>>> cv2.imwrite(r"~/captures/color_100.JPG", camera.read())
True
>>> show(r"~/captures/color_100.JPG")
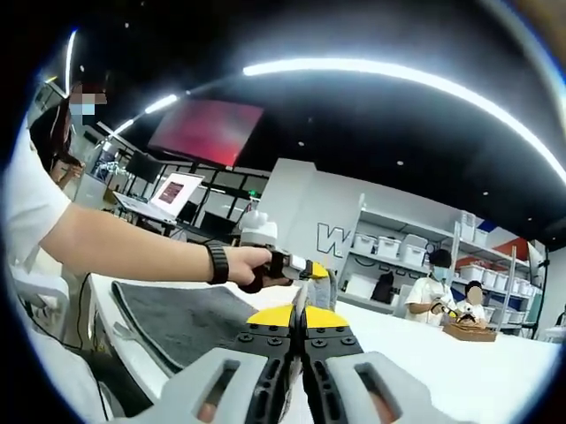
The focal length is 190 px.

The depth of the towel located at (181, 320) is 0.2 m.
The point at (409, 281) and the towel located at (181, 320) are 3.0 m apart.
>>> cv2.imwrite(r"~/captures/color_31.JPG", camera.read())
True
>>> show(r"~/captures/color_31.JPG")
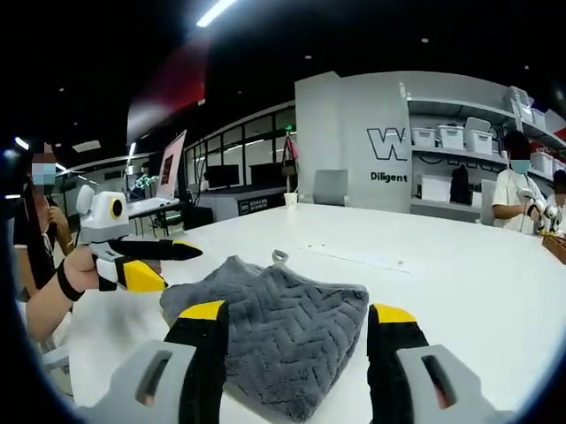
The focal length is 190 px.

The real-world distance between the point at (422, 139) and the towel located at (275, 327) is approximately 2.2 m.
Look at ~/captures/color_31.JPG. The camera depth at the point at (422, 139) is 1.5 m.
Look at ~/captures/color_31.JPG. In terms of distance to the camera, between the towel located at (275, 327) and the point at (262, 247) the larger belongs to the point at (262, 247).
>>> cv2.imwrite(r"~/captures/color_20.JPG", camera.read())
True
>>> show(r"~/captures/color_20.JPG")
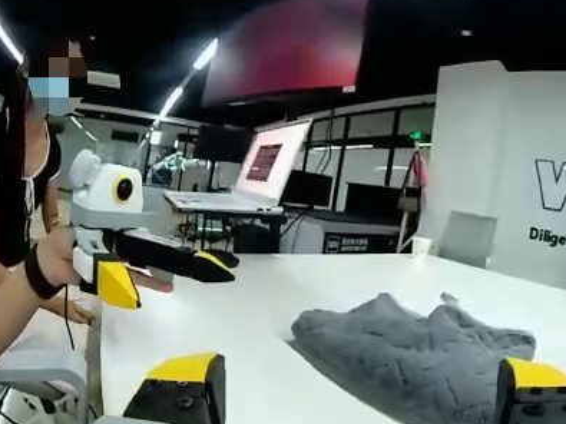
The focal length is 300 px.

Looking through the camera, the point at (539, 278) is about 1.9 m away.
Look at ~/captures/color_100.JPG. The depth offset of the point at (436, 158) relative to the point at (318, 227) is -1.1 m.
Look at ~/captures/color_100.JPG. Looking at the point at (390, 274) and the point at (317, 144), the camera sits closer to the point at (390, 274).
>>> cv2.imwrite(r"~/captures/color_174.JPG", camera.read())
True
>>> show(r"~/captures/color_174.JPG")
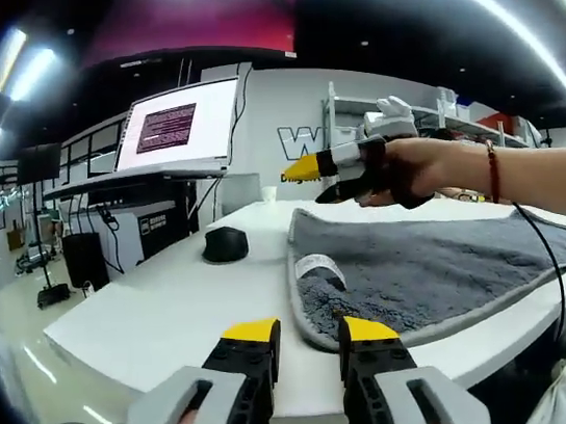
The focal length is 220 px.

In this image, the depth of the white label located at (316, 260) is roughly 0.2 m.
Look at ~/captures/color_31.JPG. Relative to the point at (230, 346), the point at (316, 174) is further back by 2.4 m.
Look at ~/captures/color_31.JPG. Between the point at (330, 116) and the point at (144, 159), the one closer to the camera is the point at (330, 116).
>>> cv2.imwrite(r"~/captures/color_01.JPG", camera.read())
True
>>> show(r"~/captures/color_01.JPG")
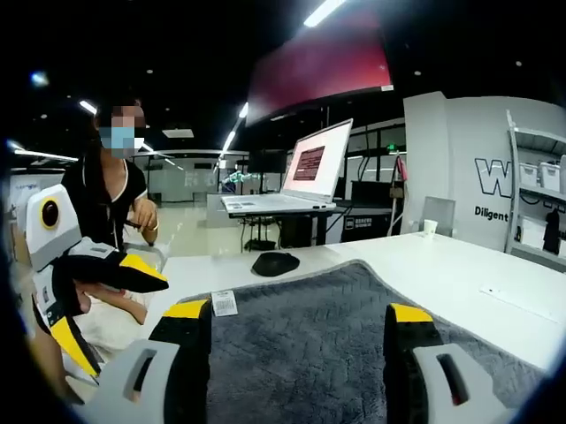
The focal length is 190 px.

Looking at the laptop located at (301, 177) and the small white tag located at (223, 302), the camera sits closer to the small white tag.
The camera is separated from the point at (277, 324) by 0.2 m.
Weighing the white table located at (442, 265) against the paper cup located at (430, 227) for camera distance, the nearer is the white table.
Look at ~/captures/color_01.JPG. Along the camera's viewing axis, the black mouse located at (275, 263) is 0.4 m out.
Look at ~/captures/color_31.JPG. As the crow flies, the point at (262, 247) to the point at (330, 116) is 2.5 m.
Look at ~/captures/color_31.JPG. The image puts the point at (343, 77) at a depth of 2.2 m.
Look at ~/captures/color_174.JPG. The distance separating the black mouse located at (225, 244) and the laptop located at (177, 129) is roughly 0.3 m.
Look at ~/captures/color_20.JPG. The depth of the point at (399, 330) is 0.3 m.
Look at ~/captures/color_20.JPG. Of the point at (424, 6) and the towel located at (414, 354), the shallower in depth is the towel located at (414, 354).
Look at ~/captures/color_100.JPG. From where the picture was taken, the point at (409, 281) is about 2.4 m away.
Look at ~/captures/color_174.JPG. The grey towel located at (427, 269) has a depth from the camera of 0.2 m.
